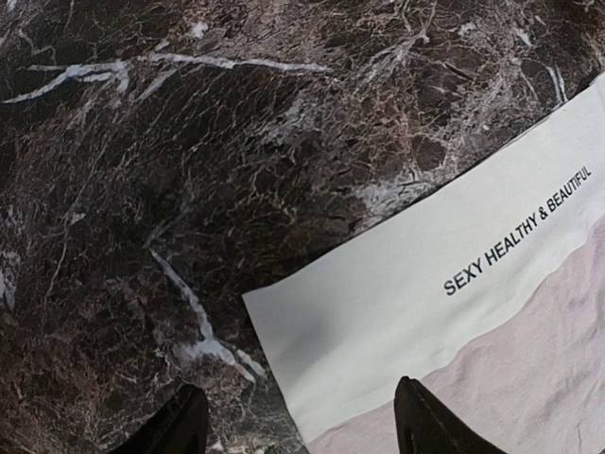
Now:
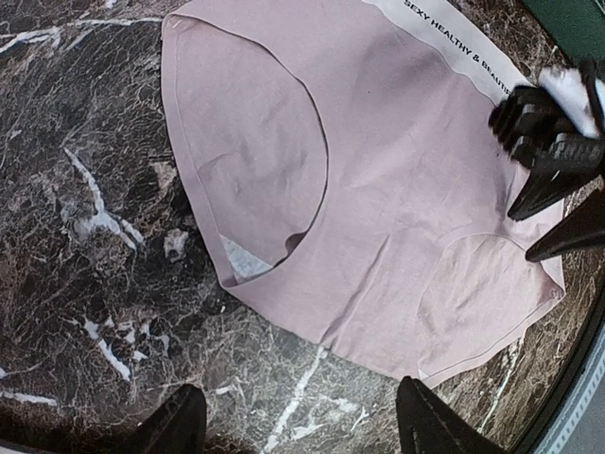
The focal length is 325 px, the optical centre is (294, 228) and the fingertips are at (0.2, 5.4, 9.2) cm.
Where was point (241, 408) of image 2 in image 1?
out of view
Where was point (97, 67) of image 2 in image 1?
[189, 132]
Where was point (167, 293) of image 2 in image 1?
[289, 424]
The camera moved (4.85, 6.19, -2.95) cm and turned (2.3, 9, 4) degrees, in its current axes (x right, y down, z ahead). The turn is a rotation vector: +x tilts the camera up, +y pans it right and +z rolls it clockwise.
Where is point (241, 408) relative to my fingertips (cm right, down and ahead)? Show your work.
In image 1: out of view, so can't triangulate
Depth by eye ≈ 15.9 cm
Right of the camera ≈ -2.9 cm
Down from the camera ≈ 9.9 cm
Offset = (right, down, depth) - fingertips = (-2.9, 9.9, 15.9) - (0.2, 5.4, 9.2) = (-3.1, 4.5, 6.7) cm
Between the fingers? no
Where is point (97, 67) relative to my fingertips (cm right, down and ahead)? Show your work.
In image 1: (189, 132)
Lens distortion: too large to triangulate
Depth by eye ≈ 14.7 cm
Right of the camera ≈ -11.3 cm
Down from the camera ≈ -9.2 cm
Offset = (right, down, depth) - fingertips = (-11.3, -9.2, 14.7) - (0.2, 5.4, 9.2) = (-11.5, -14.6, 5.5) cm
Between the fingers? no
